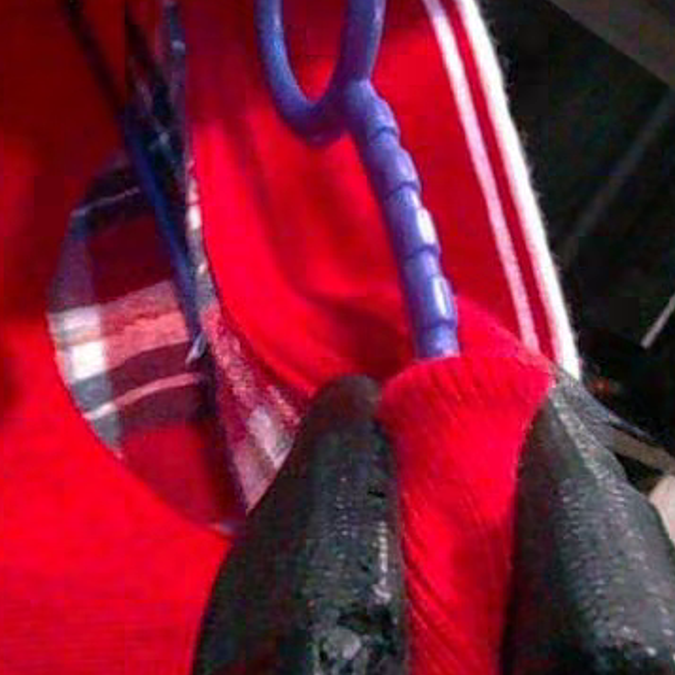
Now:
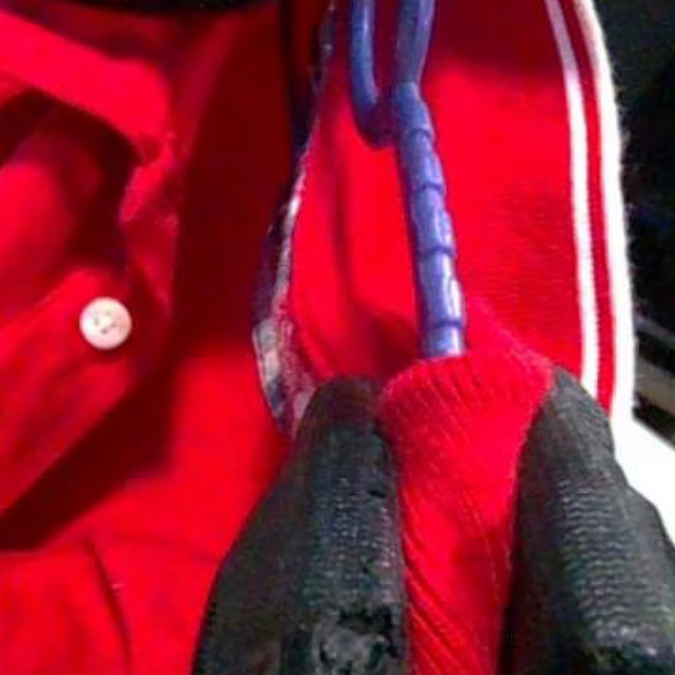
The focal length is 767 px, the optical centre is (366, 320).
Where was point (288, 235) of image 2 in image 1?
moved
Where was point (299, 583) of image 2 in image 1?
on the gripper
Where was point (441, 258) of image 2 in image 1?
moved
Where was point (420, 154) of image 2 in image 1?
moved
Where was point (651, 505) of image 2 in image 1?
on the gripper
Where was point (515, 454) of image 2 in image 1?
on the gripper
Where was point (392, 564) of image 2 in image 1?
on the gripper
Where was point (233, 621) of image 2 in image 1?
on the gripper
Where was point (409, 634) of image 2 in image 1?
on the gripper
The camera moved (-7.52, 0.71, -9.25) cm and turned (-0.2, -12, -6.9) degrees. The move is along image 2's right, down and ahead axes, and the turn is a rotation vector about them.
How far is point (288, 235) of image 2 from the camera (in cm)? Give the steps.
In image 1: it moved, so can't triangulate
Depth by eye ~ 13.2 cm
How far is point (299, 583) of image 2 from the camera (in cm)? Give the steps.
In image 1: it moves with the camera, so can't triangulate
Depth by eye ~ 5.8 cm
